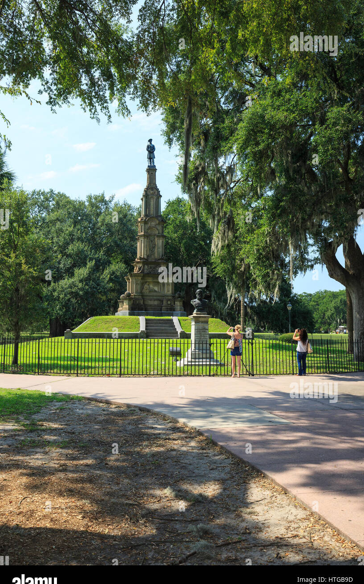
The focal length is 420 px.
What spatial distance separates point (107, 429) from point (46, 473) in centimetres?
226

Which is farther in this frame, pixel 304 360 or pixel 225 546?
pixel 304 360

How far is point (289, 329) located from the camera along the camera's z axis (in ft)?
160

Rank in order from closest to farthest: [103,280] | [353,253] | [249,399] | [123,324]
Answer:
[249,399], [353,253], [123,324], [103,280]

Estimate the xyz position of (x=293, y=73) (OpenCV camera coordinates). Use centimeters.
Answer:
(369, -727, 1404)

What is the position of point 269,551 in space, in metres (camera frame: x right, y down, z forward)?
(0.66, 1.95, 3.14)

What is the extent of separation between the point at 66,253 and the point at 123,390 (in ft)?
117

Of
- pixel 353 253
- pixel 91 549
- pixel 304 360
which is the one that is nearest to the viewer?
pixel 91 549

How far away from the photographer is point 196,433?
684cm

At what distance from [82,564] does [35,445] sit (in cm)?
344

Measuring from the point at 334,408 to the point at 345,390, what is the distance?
8.49 feet

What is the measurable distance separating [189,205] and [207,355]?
950 cm

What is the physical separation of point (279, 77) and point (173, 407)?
13.8 metres

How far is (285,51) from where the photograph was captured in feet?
28.1

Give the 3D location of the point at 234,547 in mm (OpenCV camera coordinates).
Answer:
(400, 1960, 3203)

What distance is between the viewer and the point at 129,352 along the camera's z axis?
64.8 ft

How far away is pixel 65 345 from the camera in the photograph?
23.4 m

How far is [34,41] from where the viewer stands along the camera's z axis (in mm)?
8311

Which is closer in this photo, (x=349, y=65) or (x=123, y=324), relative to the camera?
(x=349, y=65)

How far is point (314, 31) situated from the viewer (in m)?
8.27

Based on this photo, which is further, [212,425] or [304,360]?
[304,360]

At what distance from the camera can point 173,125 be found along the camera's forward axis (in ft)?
69.6
